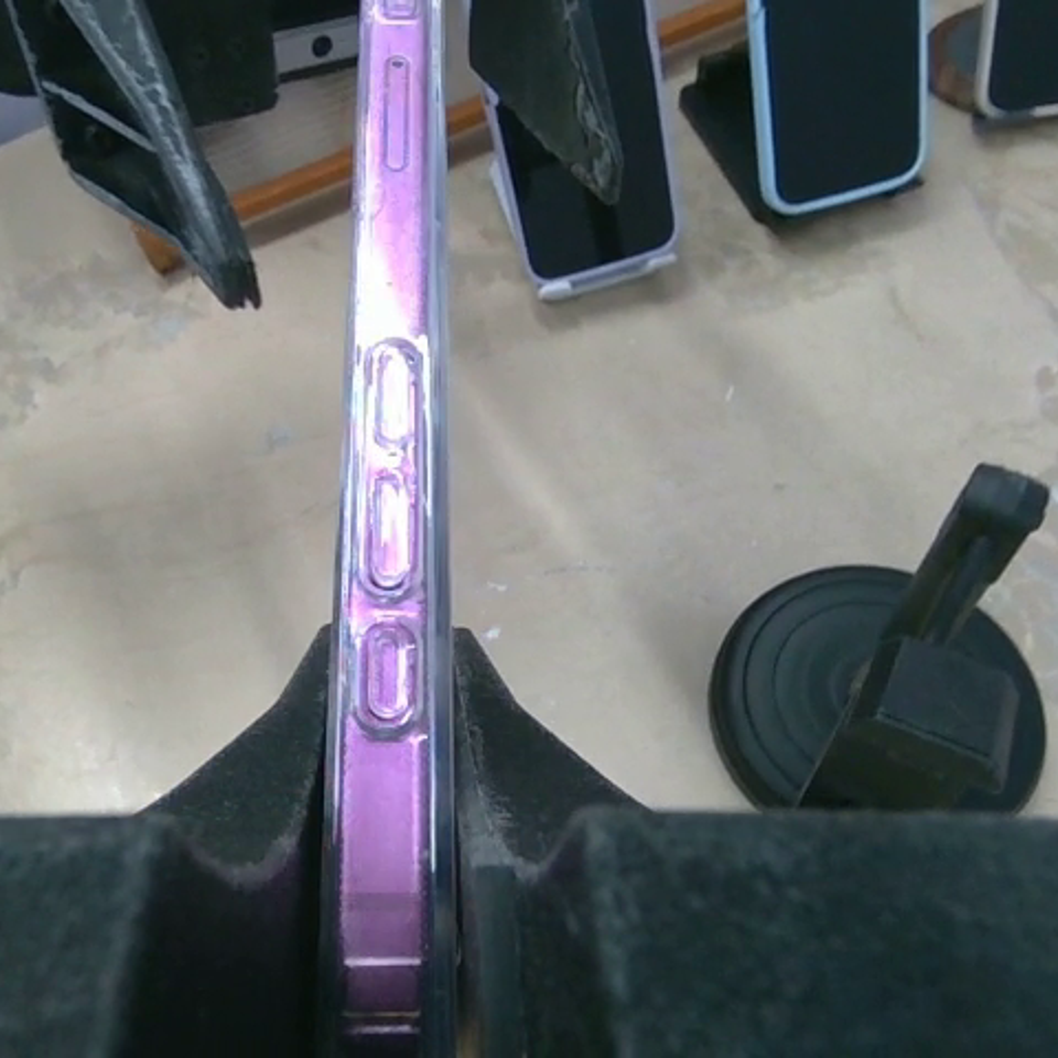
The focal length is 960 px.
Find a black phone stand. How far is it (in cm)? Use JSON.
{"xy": [893, 686], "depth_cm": 18.4}
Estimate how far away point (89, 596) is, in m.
0.447
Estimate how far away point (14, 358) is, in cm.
53.7
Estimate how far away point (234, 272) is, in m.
0.199
